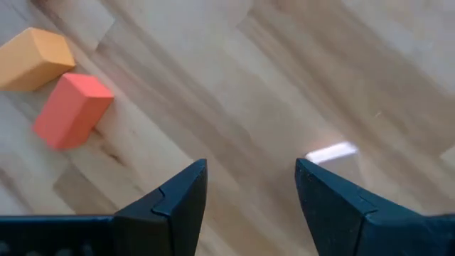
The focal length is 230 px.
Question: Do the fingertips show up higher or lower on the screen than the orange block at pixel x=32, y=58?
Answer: lower

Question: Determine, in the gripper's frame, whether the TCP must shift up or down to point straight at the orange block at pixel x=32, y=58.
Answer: up

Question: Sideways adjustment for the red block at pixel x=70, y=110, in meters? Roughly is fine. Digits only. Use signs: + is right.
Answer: -0.14

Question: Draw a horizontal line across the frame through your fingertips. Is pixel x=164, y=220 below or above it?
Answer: below

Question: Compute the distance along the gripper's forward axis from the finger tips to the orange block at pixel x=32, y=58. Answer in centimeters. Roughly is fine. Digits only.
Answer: 10

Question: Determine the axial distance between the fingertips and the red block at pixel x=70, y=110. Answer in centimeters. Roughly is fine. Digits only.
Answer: 8

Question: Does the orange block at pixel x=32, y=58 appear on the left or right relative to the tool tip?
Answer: left

